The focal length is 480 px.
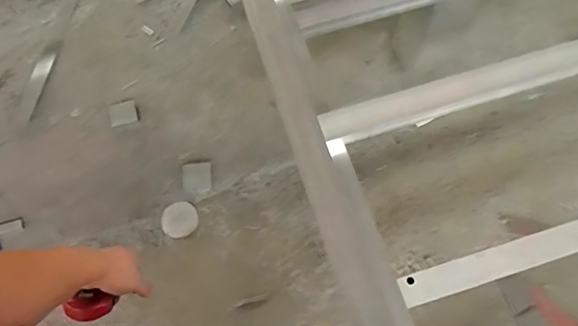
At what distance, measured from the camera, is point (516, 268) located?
0.98 meters

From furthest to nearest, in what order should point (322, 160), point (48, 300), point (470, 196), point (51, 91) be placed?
1. point (51, 91)
2. point (470, 196)
3. point (322, 160)
4. point (48, 300)

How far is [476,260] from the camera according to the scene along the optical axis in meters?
0.98

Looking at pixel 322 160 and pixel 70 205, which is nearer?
pixel 322 160

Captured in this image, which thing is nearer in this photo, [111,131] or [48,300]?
[48,300]

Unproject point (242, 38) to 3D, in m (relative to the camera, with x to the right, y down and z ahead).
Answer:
(-0.172, -0.455, 1.765)

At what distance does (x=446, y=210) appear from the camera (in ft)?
4.94

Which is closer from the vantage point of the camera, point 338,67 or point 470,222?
point 470,222

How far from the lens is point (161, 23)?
71.94 inches

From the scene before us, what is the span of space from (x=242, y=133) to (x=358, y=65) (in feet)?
1.56

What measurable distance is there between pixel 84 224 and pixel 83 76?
1.865 feet

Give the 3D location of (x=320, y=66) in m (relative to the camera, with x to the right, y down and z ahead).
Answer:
(0.106, -0.329, 1.639)

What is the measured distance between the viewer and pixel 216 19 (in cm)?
180.9

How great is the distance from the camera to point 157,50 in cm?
179.8

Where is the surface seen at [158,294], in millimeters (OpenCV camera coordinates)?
(-394, 398, 1451)

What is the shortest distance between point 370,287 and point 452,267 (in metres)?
0.25

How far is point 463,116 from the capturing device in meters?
1.64

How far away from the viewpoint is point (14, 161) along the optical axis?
1.74m

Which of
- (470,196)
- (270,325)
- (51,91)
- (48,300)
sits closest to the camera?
(48,300)

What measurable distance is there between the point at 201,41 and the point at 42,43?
24.93 inches

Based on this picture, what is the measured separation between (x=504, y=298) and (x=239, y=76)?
43.50 inches

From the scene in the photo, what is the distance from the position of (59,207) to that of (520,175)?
1497 mm

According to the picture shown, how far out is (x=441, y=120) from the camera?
1635 mm
